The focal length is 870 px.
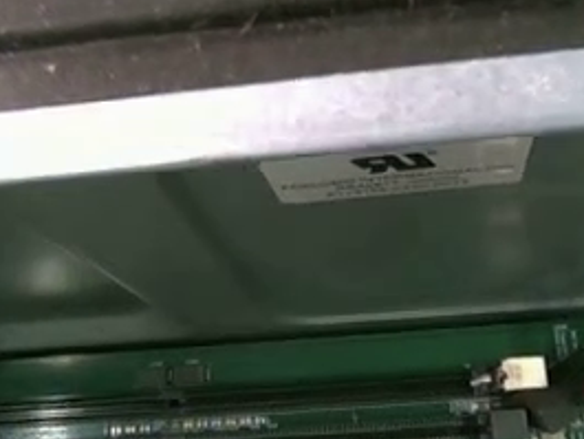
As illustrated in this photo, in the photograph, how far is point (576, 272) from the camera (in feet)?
0.527

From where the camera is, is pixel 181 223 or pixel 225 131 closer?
pixel 225 131

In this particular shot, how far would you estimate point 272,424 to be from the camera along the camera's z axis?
7.87 inches

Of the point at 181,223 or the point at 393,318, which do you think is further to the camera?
the point at 393,318

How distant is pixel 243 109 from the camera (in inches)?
2.40

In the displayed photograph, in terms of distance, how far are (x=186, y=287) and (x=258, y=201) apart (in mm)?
50

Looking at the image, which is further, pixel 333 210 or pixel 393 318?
pixel 393 318

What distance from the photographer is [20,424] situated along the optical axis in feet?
0.673

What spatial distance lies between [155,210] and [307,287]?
5.1 cm

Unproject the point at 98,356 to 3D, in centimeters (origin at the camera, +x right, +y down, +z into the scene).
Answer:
(-4.6, 3.3, 20.9)

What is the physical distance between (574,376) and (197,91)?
142mm

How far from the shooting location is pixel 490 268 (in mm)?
152

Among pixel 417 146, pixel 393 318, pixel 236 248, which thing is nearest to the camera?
pixel 417 146

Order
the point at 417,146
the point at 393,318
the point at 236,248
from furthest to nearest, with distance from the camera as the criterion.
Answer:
the point at 393,318
the point at 236,248
the point at 417,146

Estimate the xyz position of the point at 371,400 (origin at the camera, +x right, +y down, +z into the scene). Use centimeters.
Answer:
(1.8, 4.1, 19.8)

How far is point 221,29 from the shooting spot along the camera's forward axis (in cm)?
6.2

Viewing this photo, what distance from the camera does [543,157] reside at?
0.329ft

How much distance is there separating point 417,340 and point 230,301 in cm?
5.5

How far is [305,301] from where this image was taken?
17.0 centimetres

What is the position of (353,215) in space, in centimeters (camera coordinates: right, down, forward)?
(0.8, -0.1, 11.8)

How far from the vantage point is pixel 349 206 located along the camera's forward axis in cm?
11.5

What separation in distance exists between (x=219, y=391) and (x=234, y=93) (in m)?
0.151

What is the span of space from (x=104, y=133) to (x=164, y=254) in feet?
0.250
